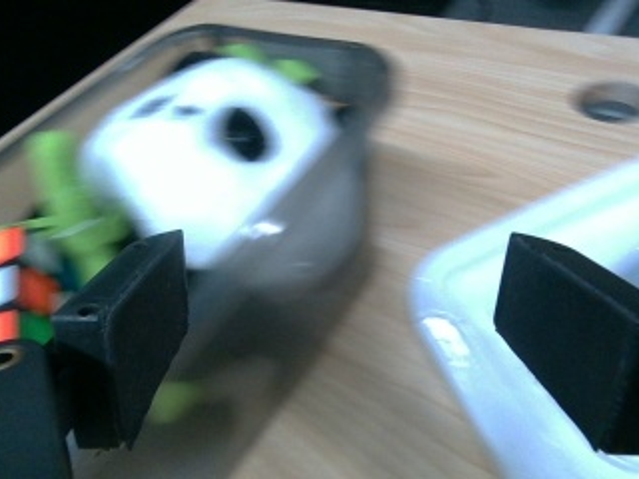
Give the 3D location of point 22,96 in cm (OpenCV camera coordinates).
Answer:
(-41.3, -19.9, 58.0)

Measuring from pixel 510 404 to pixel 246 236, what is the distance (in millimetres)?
150

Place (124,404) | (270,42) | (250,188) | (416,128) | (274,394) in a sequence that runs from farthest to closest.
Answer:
(416,128) > (274,394) > (270,42) > (250,188) > (124,404)

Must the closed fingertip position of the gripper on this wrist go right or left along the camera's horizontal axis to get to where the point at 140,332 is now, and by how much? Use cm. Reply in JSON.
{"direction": "left", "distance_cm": 3.4}

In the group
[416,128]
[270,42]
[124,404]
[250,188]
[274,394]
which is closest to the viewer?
[124,404]

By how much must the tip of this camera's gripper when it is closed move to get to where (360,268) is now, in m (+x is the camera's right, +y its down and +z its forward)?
(0.022, 0.012, 0.164)

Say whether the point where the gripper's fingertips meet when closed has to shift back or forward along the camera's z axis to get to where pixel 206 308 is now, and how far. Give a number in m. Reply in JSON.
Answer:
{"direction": "forward", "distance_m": 0.029}

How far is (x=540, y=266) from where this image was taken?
3.35 inches

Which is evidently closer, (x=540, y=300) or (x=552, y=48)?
(x=540, y=300)

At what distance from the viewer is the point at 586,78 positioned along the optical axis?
1.129 ft

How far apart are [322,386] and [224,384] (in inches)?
2.26

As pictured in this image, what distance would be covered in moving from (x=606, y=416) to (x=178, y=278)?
7.9 centimetres

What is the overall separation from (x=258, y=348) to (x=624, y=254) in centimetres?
21.3

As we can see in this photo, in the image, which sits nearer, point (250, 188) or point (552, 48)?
point (250, 188)

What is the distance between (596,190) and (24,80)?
0.677 m

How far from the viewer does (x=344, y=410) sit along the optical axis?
22.5cm

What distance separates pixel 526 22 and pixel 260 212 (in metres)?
1.726

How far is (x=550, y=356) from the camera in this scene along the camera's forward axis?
0.274 feet

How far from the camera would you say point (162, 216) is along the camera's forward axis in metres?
0.165

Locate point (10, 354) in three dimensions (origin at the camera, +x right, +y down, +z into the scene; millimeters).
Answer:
(-44, 16, 59)

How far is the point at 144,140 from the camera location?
17.2cm

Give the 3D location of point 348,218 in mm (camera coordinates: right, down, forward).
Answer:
(12, -9, 190)

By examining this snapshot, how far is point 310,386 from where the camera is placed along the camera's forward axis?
236mm

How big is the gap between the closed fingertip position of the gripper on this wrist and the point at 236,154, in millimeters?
85

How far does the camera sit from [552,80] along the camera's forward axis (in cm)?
35.1

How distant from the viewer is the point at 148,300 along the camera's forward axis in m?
0.075

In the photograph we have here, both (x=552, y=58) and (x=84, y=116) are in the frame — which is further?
(x=552, y=58)
